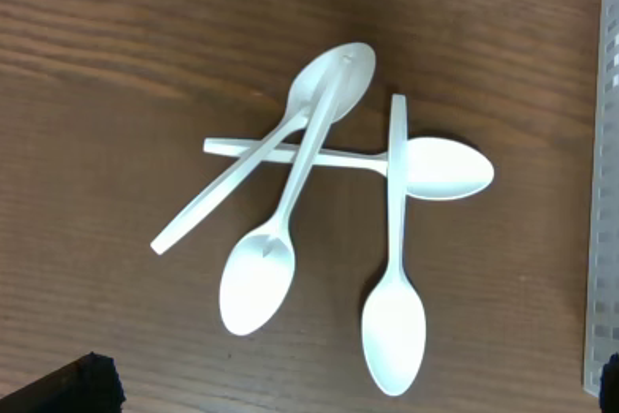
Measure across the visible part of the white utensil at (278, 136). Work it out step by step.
True size ≈ 16.7 cm
Opposite edges: (163, 252), (368, 48)
Size in the image = √((368 − 163)² + (252 − 48)²) = 289 px
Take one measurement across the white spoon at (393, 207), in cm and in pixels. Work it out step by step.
True size ≈ 16.9 cm
Opposite edges: (393, 97), (393, 394)
Size in the image = 394 − 97 = 297 px
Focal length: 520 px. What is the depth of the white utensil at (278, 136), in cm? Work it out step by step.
Depth = focal length × true size / size in the image = 520 × 16.7 / 289 = 30.0 cm
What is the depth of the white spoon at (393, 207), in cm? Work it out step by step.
Depth = focal length × true size / size in the image = 520 × 16.9 / 297 = 29.6 cm
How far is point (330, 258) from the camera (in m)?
0.298
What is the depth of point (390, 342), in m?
0.281
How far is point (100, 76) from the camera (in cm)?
30.1
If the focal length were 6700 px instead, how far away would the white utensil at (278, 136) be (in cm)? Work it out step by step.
Depth = focal length × true size / size in the image = 6700 × 16.7 / 289 = 387.2 cm
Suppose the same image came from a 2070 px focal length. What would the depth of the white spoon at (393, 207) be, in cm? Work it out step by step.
Depth = focal length × true size / size in the image = 2070 × 16.9 / 297 = 117.8 cm
